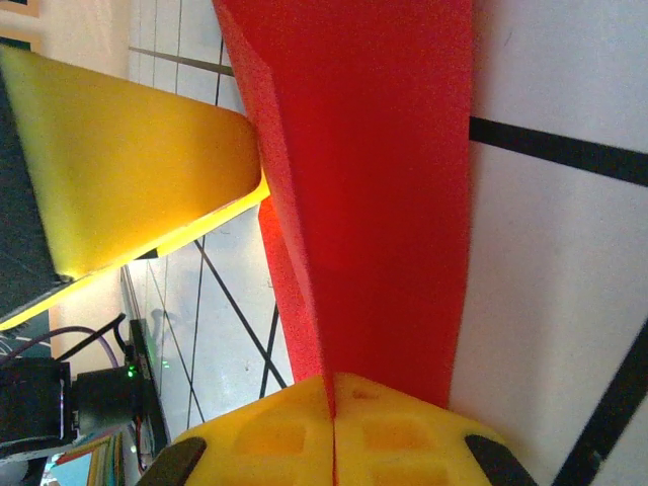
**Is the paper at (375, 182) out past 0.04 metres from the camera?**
Yes

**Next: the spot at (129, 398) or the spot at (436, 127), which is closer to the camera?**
spot at (436, 127)

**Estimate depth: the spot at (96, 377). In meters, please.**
0.415

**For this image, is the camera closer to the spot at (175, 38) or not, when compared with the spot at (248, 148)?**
No

